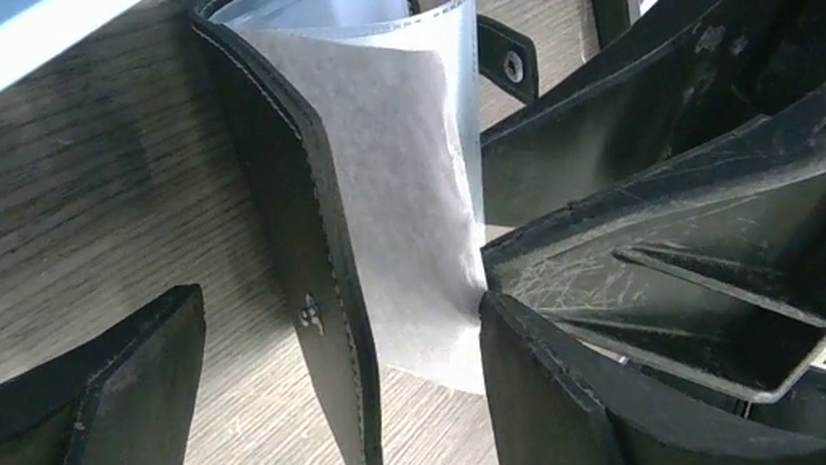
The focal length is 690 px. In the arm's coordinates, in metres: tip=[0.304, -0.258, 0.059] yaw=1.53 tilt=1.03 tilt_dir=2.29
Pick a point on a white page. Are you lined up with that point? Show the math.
White page: at (417, 196)
Where the gripper would land if it went straight down: (203, 258)
Offset right in the picture ~ 0.004 m
Offset up in the picture ~ 0.025 m
Picture right, in the arm's axes = (cos(yaw), sin(yaw)) = (cos(1.53), sin(1.53)) = (0.041, 0.999)
Picture up, in the arm's axes = (-sin(yaw), cos(yaw)) = (-0.999, 0.041)
Move = offset right * picture right + offset up * picture up = 0.004 * (0.041, 0.999) + 0.025 * (-0.999, 0.041) = (-0.025, 0.005) m
New position = tip + move = (0.304, -0.258) + (-0.025, 0.005) = (0.279, -0.253) m
Distance to move = sqrt((-0.025)**2 + 0.005**2) = 0.025 m
Lined up (within 0.02 m)? 0.025 >= 0.02, so no
